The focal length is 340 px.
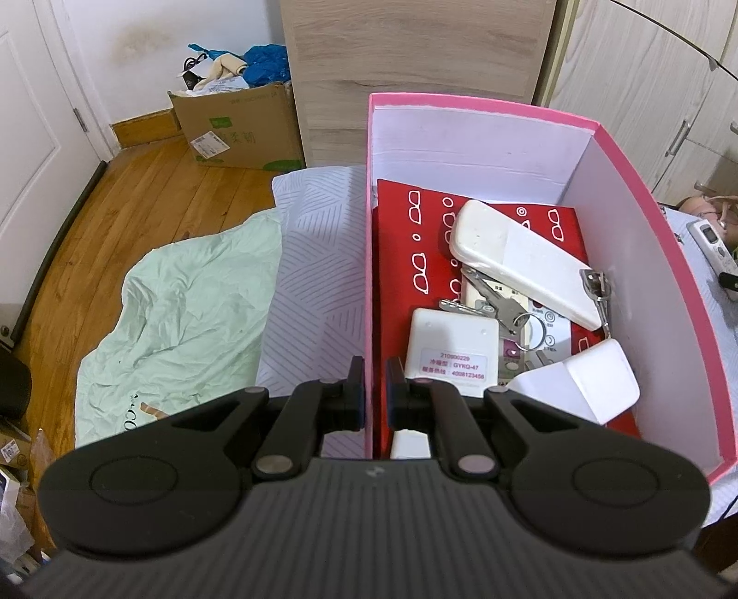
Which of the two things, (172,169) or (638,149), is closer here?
(638,149)

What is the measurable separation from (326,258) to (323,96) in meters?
0.45

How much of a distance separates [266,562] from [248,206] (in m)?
0.86

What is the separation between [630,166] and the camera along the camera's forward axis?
20.0 cm

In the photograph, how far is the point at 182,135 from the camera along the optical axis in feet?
3.32

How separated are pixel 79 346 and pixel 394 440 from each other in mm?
842

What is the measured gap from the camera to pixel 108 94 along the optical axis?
0.83 m

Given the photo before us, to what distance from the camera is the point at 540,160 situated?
27.2 cm

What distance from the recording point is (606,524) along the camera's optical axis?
0.04 metres

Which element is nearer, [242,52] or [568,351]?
[568,351]

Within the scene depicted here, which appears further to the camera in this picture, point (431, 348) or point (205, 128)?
point (205, 128)

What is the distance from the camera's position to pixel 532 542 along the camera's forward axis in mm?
37

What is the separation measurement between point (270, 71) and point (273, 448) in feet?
2.81

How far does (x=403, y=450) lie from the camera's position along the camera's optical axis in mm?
169

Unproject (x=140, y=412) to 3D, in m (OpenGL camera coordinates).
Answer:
(-0.436, -0.239, -0.508)

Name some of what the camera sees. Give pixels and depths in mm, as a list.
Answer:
- long white case (521, 262): 229 mm
- pale striped bedcover (313, 257): 279 mm
- pink box (646, 194): 186 mm
- metal clip (597, 286): 238 mm
- printed label (454, 366): 192 mm

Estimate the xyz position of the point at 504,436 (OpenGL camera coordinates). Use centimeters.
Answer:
(3.2, -3.6, -7.2)

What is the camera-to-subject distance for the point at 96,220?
2.675 ft
